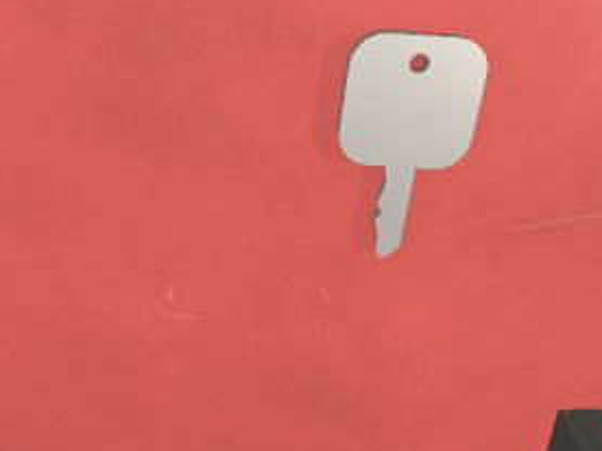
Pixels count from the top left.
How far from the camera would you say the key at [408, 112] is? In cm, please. It's about 16.1 cm away.
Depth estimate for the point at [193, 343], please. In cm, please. Approximately 18.6 cm.
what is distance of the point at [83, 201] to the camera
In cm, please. It's about 16.6 cm away.
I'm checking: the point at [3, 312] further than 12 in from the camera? No
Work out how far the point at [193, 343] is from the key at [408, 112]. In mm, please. About 76 mm.
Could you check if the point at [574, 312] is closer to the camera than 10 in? Yes
